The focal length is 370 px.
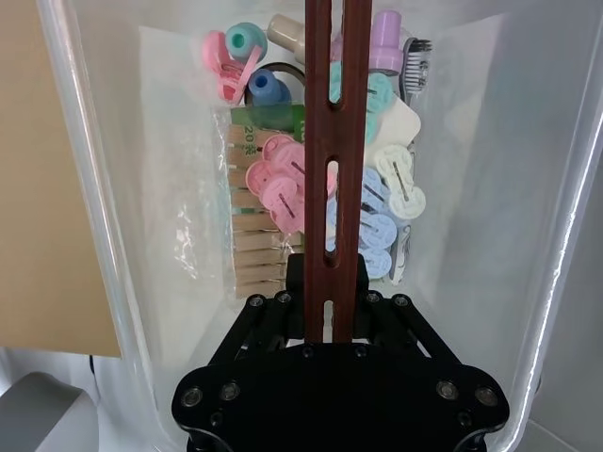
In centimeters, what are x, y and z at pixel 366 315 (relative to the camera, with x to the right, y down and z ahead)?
(2.7, 3.7, 15.1)

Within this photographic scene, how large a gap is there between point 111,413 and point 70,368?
144 mm

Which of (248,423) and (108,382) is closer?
(248,423)

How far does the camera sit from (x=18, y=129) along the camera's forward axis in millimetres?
379

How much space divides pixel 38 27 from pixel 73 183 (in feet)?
0.49

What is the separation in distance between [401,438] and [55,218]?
1.459ft

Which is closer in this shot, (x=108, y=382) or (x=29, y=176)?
(x=29, y=176)

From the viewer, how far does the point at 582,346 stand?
97.9cm

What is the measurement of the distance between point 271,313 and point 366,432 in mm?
61

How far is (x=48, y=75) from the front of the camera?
35.9 centimetres

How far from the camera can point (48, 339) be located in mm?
474

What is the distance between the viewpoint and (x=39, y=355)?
2.082ft

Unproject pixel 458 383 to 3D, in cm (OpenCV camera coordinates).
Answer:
(4.8, 4.8, 11.1)

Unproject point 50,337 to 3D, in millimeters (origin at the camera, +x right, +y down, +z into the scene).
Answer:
(-322, 144, 473)

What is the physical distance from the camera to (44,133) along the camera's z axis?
1.248ft

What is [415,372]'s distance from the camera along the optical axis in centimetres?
11.5

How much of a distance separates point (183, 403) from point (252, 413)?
21mm

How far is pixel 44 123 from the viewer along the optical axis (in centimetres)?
37.7

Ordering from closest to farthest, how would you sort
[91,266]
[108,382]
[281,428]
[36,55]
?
[281,428] → [36,55] → [91,266] → [108,382]

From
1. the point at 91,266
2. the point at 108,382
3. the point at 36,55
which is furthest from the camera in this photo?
the point at 108,382

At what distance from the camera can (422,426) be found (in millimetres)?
99
